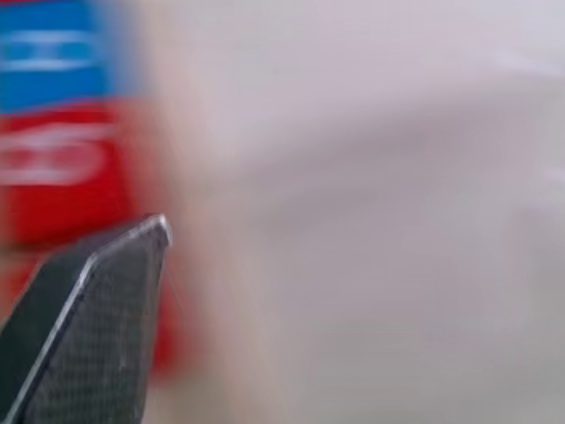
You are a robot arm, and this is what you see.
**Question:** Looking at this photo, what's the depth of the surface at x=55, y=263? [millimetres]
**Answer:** Maybe 74 millimetres.

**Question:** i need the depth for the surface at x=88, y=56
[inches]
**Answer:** Its depth is about 5.2 inches.

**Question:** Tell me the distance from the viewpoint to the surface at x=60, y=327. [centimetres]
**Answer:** The depth is 6.6 centimetres.

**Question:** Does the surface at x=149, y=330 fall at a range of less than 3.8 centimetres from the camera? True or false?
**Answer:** false

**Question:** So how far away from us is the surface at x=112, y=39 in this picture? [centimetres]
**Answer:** The camera is 13.5 centimetres from the surface at x=112, y=39.

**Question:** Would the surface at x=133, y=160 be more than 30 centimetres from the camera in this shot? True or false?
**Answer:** false

